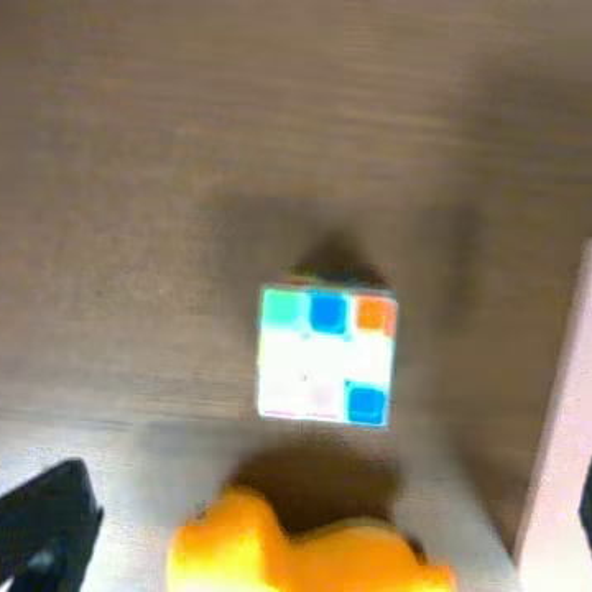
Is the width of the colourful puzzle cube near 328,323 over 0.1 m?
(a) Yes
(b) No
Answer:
b
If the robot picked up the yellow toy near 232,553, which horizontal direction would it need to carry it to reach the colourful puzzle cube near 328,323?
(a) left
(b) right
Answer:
b
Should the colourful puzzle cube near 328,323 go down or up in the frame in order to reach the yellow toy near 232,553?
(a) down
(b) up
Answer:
a
